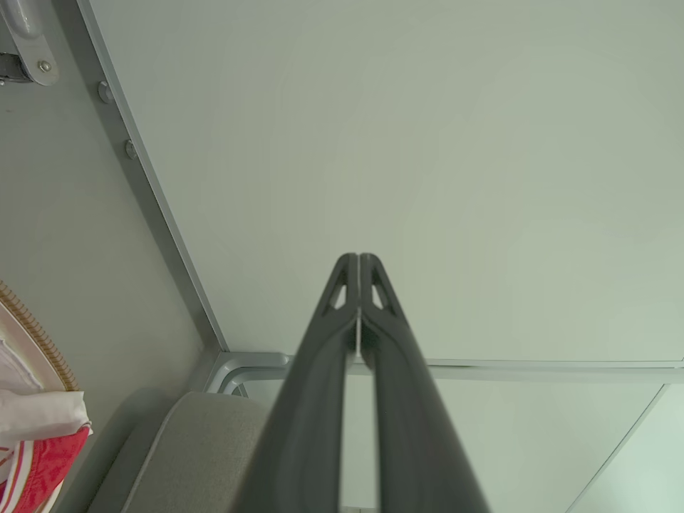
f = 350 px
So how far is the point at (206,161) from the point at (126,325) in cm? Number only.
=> 35.4
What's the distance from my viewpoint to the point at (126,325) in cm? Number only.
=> 66.8
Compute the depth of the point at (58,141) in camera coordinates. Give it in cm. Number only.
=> 52.6
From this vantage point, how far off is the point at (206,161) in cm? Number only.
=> 61.7
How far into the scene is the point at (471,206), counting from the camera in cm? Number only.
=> 60.0
